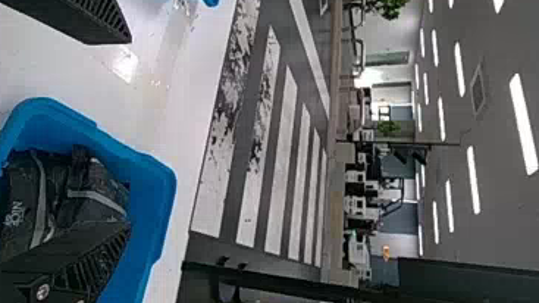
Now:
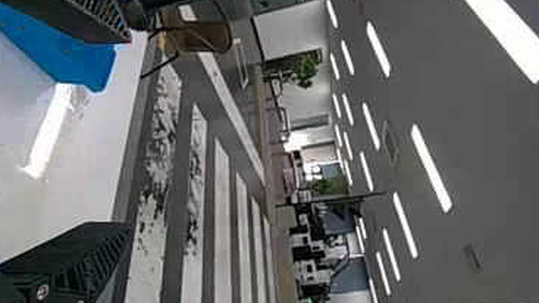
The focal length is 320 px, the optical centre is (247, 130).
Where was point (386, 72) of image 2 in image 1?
[497, 6]
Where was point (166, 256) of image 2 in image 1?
[232, 170]
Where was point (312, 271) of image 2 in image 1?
[361, 207]
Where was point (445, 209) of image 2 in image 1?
[529, 172]
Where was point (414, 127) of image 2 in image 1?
[516, 75]
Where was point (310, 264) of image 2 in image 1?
[361, 200]
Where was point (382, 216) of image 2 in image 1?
[449, 168]
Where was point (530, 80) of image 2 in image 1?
out of view
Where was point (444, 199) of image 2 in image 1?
[530, 161]
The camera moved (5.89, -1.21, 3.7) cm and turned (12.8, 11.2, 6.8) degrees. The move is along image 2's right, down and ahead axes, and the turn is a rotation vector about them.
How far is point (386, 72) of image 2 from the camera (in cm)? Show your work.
Same point in image 1: (497, 6)
Lens distortion: small
Corrected for the turn = (497, 6) rotated by (-12.8, -11.2, -6.8) degrees = (388, 72)
Shift in x = 388 − 386 = 2 px, too small to triangulate
Estimated depth ≈ 555.5 cm
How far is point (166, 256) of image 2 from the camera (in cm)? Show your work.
Same point in image 1: (232, 170)
Lens distortion: small
Corrected for the turn = (232, 170) rotated by (-12.8, -11.2, -6.8) degrees = (175, 254)
Shift in x = 175 − 166 = 9 px, too small to triangulate
Estimated depth ≈ 231.6 cm
